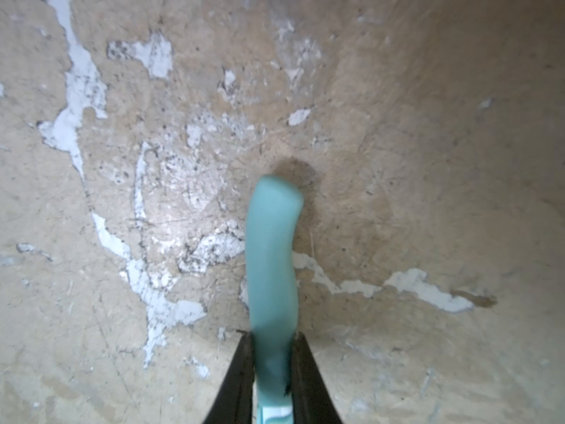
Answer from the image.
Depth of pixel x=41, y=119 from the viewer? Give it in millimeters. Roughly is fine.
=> 84 mm.
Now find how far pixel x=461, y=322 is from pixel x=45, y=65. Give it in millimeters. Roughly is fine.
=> 189 mm.
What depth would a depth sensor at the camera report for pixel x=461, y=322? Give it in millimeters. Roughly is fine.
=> 107 mm.
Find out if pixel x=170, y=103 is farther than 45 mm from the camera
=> Yes.
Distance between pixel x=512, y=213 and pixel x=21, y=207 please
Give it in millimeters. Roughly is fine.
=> 195 mm.
